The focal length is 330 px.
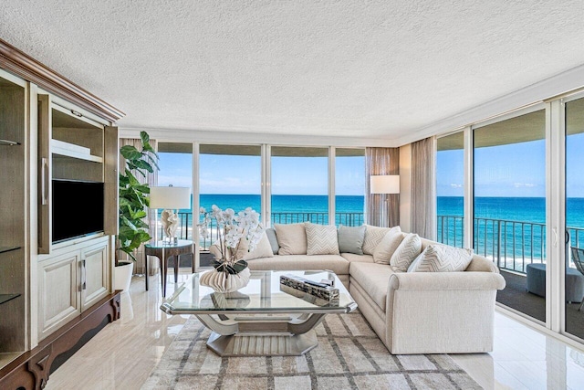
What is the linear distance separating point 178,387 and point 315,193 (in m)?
4.24

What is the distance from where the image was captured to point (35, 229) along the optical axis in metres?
2.33

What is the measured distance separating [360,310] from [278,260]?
1160 millimetres

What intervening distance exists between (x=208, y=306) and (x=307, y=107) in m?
2.45

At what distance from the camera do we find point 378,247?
430 cm

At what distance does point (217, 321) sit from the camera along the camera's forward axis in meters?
2.80

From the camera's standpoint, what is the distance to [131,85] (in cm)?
311

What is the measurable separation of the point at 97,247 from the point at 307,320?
2.13 m

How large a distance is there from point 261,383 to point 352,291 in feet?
6.49

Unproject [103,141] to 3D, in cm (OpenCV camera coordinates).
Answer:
(-193, -55, 341)

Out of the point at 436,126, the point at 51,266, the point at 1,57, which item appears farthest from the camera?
the point at 436,126

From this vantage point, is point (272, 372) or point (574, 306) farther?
point (574, 306)

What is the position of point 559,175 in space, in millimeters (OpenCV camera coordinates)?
(2461, -176, 3059)

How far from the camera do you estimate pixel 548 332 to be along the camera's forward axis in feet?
10.1

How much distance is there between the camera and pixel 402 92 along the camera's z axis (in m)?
3.30

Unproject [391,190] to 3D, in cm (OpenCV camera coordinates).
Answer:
(167, -8, 562)

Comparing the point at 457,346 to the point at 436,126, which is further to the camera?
the point at 436,126

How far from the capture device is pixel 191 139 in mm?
5422

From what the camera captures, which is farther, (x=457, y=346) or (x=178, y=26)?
(x=457, y=346)

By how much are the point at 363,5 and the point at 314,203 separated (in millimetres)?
4500

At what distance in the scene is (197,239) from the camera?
18.0 ft

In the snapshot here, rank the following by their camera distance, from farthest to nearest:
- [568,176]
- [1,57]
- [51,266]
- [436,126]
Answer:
[436,126], [568,176], [51,266], [1,57]

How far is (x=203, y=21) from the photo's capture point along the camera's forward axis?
1938mm
